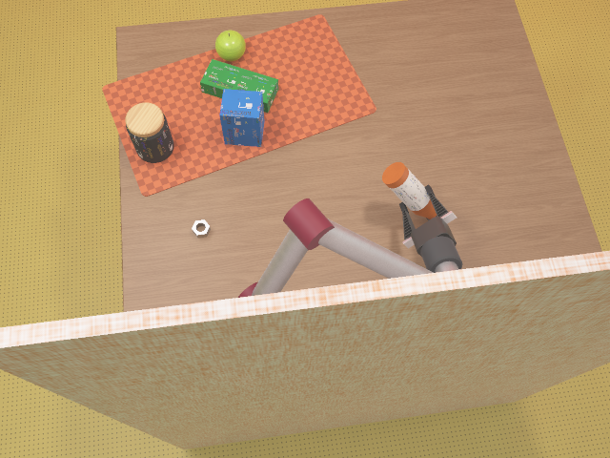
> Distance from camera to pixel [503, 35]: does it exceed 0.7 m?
yes
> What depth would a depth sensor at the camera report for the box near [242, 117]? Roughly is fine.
1.3 m
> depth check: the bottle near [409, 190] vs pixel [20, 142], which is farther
pixel [20, 142]
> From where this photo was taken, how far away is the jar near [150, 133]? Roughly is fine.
1.2 m
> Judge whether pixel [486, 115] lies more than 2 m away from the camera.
no
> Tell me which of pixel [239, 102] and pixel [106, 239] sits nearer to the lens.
pixel [239, 102]
